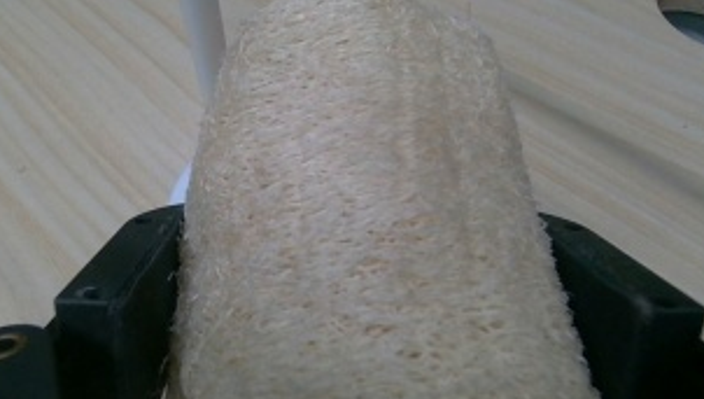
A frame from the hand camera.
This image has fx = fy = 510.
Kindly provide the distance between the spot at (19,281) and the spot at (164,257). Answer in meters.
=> 0.080
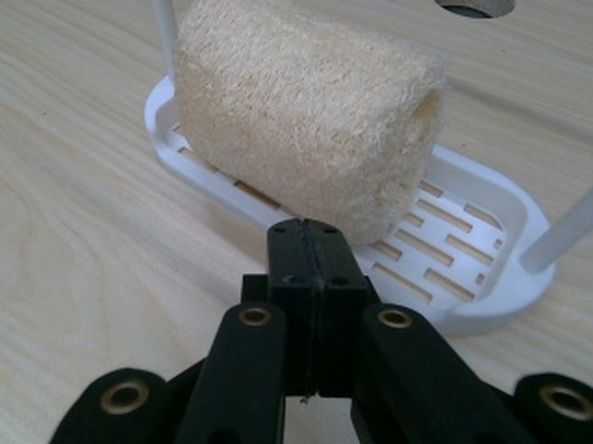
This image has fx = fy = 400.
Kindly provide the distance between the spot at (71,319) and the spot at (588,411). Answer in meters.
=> 0.135
